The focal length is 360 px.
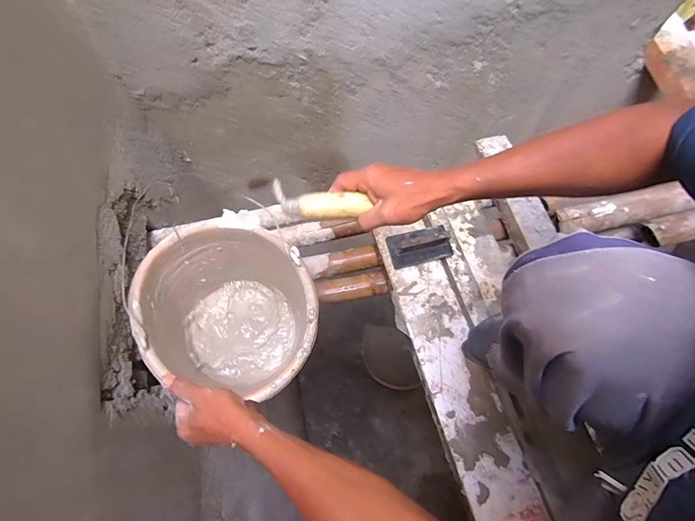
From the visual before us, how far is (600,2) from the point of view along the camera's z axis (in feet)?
2.694

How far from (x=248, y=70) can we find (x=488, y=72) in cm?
60.9

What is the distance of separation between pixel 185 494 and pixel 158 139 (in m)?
0.789

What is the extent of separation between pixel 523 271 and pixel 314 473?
29.3 centimetres

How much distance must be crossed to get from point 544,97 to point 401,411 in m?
1.666

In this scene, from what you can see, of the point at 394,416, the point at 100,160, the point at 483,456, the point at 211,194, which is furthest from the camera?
the point at 394,416

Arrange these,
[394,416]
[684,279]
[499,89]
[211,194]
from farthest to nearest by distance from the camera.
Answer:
[394,416] → [211,194] → [499,89] → [684,279]

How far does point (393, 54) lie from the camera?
33.12 inches

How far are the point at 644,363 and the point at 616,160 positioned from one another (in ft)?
0.654

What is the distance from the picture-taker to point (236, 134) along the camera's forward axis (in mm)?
964

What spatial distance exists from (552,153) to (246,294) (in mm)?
553

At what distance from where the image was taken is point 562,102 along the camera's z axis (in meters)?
1.078

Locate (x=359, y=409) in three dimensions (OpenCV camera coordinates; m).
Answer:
(0.069, 0.829, 2.011)

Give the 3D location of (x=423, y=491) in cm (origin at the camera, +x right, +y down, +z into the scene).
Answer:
(37.9, 115.8, 180.9)

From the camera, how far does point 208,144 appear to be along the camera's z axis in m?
0.976

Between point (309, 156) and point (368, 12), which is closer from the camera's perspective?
point (368, 12)

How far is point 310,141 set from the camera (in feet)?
3.423

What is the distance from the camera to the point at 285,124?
96.2cm

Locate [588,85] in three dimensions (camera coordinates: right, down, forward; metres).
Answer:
(0.691, -0.503, 1.036)

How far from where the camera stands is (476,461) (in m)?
0.565

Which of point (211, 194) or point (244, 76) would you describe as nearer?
point (244, 76)

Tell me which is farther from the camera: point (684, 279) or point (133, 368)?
point (133, 368)

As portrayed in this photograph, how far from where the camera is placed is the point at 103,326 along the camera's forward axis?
52.4 centimetres
